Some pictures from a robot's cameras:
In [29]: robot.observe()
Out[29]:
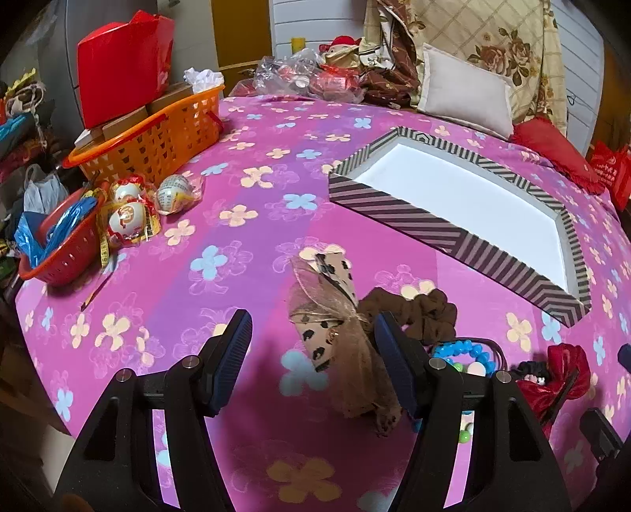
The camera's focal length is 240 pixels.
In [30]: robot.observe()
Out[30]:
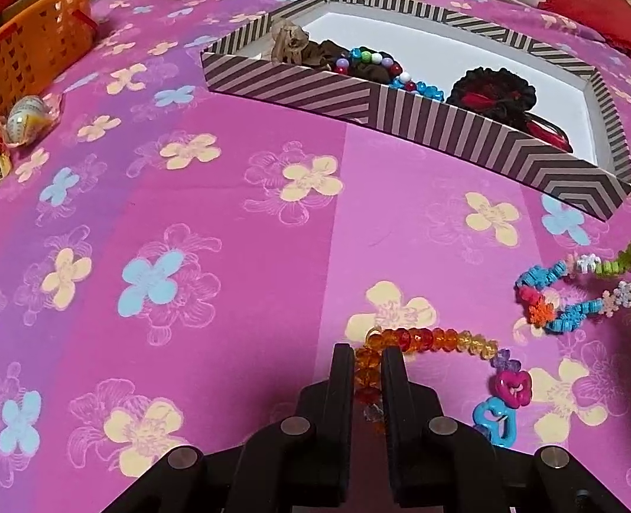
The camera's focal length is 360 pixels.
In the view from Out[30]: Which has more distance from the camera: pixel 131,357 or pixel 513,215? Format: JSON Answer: {"estimate": "pixel 513,215"}
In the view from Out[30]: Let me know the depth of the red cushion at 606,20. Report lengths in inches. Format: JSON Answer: {"estimate_in": 18.9}
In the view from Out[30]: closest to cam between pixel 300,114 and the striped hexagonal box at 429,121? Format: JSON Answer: {"estimate": "striped hexagonal box at 429,121"}
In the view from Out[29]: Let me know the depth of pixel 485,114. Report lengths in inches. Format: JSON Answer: {"estimate_in": 23.6}
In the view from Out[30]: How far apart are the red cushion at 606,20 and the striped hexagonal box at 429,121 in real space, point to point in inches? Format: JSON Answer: {"estimate_in": 29.9}
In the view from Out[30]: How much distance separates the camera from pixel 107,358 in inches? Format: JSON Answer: {"estimate_in": 5.9}
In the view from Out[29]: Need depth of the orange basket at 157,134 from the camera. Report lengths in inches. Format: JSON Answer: {"estimate_in": 11.2}
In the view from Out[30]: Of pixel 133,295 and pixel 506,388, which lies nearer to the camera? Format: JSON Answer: {"estimate": "pixel 506,388"}
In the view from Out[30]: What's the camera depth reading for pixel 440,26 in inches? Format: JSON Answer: {"estimate_in": 13.2}
